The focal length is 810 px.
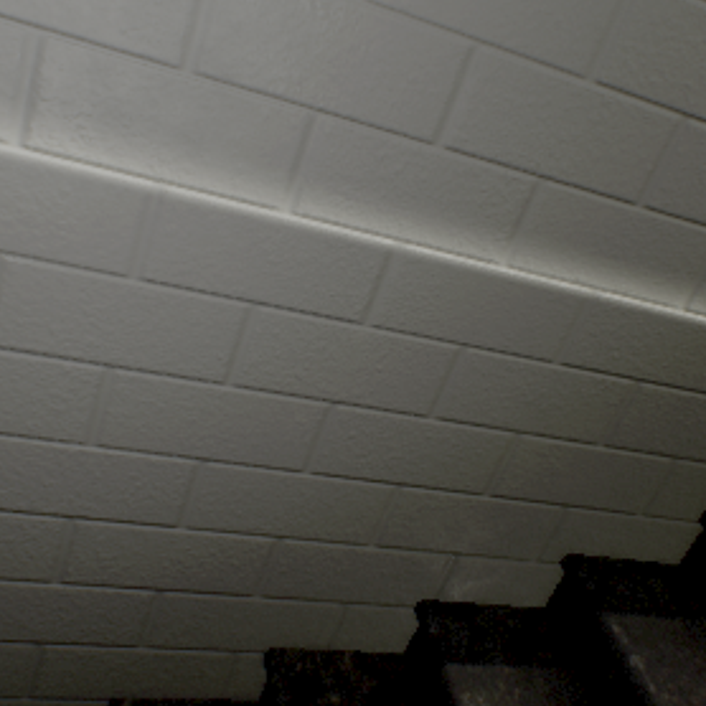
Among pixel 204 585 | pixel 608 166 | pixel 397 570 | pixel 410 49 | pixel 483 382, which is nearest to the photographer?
pixel 410 49

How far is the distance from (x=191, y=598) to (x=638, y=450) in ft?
3.22

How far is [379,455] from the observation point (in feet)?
5.20

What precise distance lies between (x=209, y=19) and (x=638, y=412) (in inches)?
45.0

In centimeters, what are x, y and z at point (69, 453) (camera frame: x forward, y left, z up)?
(142, 49, -17)

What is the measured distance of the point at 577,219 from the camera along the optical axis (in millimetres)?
1400

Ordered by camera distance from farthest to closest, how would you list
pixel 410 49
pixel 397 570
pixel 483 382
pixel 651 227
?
1. pixel 397 570
2. pixel 483 382
3. pixel 651 227
4. pixel 410 49

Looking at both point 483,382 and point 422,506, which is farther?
point 422,506

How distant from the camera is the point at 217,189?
122 cm

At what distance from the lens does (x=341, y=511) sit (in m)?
1.64

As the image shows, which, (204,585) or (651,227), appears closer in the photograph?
(651,227)

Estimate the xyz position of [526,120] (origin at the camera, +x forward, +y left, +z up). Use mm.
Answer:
(1278, -277, 372)

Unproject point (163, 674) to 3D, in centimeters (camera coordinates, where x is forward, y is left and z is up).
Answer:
(178, 41, -69)

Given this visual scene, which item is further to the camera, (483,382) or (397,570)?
(397,570)

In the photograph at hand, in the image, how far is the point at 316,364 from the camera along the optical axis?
56.6 inches

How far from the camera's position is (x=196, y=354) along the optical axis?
1.37 m

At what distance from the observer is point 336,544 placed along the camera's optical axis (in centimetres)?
169

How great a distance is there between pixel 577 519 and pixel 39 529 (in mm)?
1117

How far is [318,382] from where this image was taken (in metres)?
1.46

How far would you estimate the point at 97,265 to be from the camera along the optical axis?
124 centimetres

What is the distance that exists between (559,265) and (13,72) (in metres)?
0.93

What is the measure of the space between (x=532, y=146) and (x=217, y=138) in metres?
0.51

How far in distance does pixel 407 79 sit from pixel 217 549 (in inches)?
38.0
